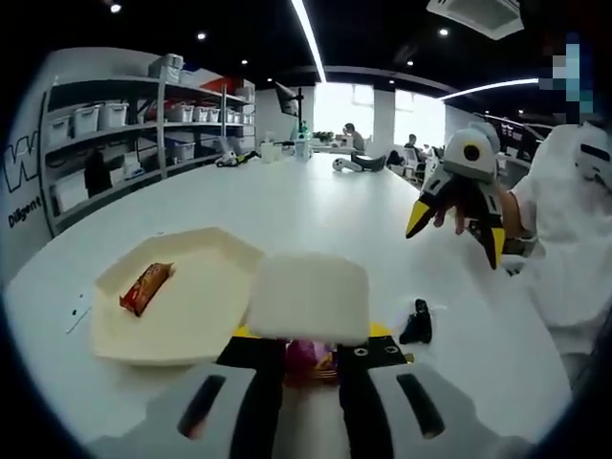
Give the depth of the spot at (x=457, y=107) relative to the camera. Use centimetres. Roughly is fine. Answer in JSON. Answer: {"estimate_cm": 410}
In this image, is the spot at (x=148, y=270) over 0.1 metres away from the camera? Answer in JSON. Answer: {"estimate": true}
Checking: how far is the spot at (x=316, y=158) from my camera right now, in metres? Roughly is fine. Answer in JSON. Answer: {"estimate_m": 1.34}
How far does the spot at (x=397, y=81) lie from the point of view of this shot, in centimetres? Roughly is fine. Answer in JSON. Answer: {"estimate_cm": 392}
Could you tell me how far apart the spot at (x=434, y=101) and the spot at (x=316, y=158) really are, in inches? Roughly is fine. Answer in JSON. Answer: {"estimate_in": 221}
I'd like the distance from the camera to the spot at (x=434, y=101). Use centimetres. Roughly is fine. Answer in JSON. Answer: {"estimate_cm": 419}
